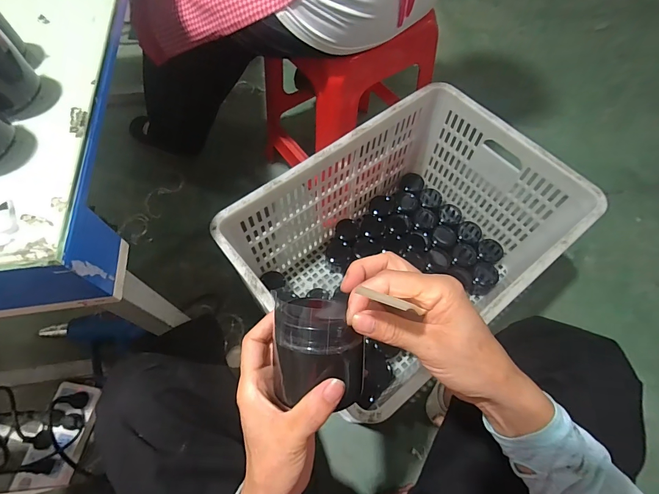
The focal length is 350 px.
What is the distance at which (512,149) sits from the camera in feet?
2.318

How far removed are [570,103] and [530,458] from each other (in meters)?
1.316

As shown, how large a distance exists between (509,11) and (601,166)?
31.93 inches

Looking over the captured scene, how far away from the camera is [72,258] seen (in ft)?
1.029

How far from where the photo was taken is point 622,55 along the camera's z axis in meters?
1.215

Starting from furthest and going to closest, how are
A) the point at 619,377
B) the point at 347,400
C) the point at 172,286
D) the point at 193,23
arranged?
the point at 172,286 > the point at 193,23 > the point at 619,377 > the point at 347,400

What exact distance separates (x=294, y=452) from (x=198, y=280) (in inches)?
30.09

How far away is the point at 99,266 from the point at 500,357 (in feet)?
1.211

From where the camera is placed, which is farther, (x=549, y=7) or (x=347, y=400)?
(x=549, y=7)

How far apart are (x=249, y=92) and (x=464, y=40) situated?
84.7cm

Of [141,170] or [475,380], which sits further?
[141,170]

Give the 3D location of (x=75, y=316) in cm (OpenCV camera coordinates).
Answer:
(-61.4, 16.9, 84.3)

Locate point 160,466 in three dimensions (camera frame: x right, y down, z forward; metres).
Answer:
(-0.174, 0.225, 0.357)

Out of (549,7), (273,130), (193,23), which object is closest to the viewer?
(193,23)

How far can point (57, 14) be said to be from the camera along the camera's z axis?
0.442 m

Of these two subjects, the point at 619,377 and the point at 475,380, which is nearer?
the point at 475,380

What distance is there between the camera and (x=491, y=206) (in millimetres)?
850

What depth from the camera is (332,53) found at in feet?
2.008

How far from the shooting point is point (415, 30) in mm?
680

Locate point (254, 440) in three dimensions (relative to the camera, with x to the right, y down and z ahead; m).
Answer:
(-0.052, 0.133, 0.241)

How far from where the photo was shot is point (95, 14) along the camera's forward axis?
0.439 m

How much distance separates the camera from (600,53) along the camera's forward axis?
1246 millimetres

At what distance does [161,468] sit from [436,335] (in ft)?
1.063
